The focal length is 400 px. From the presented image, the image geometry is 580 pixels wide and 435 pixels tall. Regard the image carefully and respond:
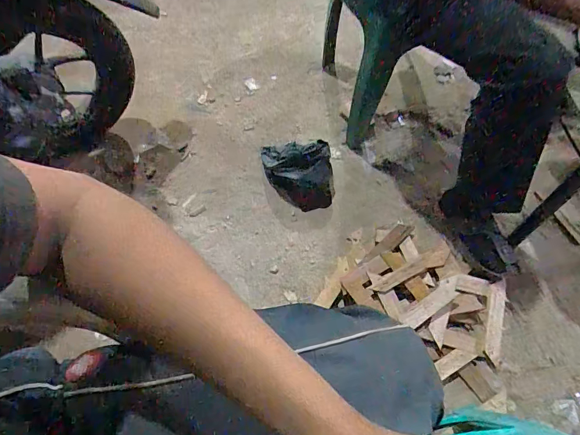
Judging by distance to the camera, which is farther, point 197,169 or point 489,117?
point 197,169

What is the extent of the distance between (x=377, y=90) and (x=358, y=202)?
0.30 m

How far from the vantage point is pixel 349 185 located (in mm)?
1098

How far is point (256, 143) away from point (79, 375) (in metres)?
0.90

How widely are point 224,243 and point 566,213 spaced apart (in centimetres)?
85.6

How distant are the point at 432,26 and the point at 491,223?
0.46 metres

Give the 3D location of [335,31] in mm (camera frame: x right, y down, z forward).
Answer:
(132, -538, 1148)

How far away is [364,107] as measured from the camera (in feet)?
3.59

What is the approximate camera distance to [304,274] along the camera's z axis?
3.138ft

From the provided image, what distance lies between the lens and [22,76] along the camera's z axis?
943 millimetres

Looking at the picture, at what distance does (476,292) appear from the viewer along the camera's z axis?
2.901ft

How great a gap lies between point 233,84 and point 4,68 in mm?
613

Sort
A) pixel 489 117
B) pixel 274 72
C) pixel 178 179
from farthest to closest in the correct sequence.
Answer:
pixel 274 72 → pixel 178 179 → pixel 489 117

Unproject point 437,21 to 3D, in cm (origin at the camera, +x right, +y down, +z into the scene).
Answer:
(31.6, -41.9, 84.5)

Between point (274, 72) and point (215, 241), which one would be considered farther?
point (274, 72)

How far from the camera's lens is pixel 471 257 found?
0.93 m

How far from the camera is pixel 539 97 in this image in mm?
862

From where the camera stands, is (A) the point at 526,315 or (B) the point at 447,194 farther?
(B) the point at 447,194

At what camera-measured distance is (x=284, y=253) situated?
3.271 feet

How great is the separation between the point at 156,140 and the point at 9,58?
0.40 m

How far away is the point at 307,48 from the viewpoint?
4.329 ft

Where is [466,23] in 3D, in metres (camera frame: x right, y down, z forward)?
(0.370, -0.406, 0.829)

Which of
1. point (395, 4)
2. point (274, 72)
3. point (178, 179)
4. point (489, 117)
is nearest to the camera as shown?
point (395, 4)
